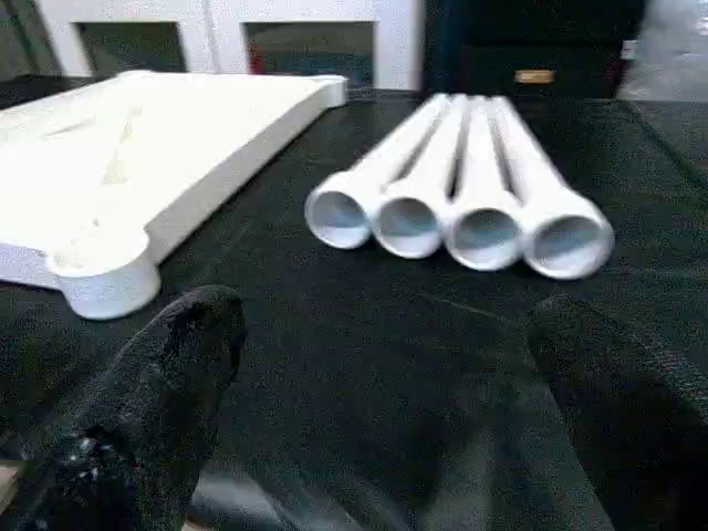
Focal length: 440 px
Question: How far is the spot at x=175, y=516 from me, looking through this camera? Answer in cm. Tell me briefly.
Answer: Roughly 7.0 cm from the viewpoint.

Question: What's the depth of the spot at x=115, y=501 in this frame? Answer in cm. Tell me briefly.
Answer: Depth: 5.6 cm.

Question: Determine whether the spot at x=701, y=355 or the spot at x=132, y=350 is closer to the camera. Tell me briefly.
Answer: The spot at x=132, y=350 is closer to the camera.

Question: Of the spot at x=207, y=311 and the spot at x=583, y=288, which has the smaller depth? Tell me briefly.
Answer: The nearer one is the spot at x=207, y=311.

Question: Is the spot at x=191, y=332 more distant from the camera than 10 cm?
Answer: no

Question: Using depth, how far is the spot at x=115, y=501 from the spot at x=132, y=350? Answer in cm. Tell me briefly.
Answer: Roughly 2.3 cm.

